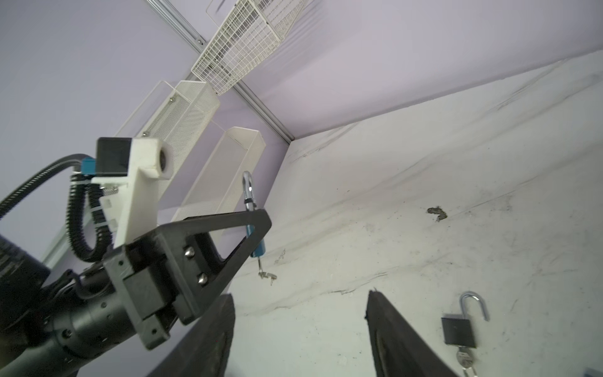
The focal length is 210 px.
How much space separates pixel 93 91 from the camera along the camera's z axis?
0.487 metres

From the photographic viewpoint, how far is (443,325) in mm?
280

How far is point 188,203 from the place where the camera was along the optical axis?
0.596 metres

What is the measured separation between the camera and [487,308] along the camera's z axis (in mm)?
269

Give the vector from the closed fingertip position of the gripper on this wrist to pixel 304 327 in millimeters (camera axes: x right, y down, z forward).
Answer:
(14, 218, 322)

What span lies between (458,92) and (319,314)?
1.717 ft

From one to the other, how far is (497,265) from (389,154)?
0.894ft

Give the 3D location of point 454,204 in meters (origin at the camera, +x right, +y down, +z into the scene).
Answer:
(0.262, 0.036, 0.354)

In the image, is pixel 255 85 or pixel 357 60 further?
pixel 255 85

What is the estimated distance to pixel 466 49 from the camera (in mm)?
416

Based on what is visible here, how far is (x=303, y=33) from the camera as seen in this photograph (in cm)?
51.7

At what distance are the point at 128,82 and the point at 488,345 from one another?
82.6 centimetres

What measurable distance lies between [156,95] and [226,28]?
0.247 metres

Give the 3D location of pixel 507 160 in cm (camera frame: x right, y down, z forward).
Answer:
(33.4, -3.3, 33.6)

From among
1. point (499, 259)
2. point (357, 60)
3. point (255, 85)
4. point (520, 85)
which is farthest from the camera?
point (255, 85)

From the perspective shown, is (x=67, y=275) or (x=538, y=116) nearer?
(x=67, y=275)

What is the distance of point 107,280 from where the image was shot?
0.158 meters

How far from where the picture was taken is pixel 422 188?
40.4cm

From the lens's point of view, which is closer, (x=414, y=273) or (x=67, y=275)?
(x=67, y=275)

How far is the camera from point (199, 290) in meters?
0.147

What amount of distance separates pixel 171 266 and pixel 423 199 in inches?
15.94

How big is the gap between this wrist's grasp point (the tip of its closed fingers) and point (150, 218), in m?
0.157

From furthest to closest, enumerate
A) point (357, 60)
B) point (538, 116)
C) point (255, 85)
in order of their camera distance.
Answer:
1. point (255, 85)
2. point (357, 60)
3. point (538, 116)

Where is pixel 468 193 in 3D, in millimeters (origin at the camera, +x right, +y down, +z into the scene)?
(281, 18, 348)

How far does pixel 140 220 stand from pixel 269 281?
1.412 feet

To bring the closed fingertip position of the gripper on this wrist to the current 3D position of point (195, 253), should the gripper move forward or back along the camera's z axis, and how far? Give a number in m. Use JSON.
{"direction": "forward", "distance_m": 0.063}

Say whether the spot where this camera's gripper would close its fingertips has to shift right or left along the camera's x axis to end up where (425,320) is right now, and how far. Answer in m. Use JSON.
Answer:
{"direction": "right", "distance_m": 0.184}
